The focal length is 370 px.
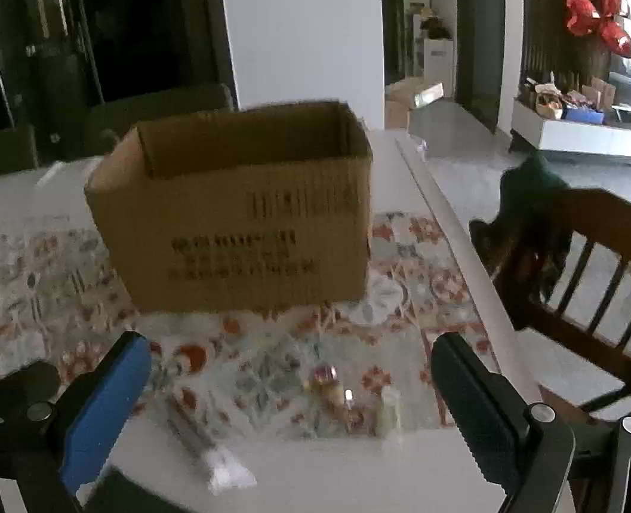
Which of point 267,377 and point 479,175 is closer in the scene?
point 267,377

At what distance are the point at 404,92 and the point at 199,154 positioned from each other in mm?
1728

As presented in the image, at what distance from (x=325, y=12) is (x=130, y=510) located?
1.469 m

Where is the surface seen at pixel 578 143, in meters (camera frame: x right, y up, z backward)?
(1.685, 0.668, -1.820)

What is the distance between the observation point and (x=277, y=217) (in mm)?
278

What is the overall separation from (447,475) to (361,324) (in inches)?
6.23

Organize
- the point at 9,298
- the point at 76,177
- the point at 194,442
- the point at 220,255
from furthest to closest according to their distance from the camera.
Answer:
1. the point at 76,177
2. the point at 9,298
3. the point at 220,255
4. the point at 194,442

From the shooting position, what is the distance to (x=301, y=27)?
1195 mm

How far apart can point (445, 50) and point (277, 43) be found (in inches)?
97.89

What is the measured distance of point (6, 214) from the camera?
0.552 metres

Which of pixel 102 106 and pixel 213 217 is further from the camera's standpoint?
pixel 102 106

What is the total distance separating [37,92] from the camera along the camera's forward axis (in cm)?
136.1

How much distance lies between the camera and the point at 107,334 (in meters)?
0.329

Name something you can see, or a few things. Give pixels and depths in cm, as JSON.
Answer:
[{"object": "patterned floral runner", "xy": [5, 271], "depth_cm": 41.0}, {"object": "open cardboard box", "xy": [238, 211], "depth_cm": 27.3}, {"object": "white table", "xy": [345, 504], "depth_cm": 20.9}]

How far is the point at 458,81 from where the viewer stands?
9.983 feet

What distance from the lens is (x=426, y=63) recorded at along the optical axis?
3064mm

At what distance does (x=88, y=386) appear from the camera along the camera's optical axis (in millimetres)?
74

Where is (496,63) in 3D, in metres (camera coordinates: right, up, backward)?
(1.492, 1.503, -2.402)
